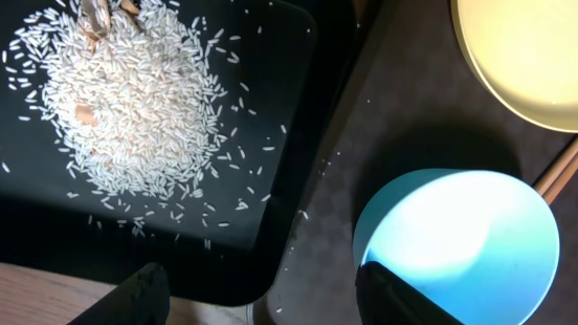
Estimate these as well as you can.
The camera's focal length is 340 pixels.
Question: Where's the light blue bowl at pixel (x=457, y=228) relative to the claw, left or right?
(A) right
(B) left
Answer: A

Question: Quick sanity check: is the black tray at pixel (x=2, y=217) closer than 9 centimetres to the end effector tips?
(A) No
(B) Yes
Answer: A

Question: Along the approach axis only, how far from the fingertips to the light blue bowl at pixel (x=457, y=228)?
(A) 12 centimetres
(B) 6 centimetres
Answer: A

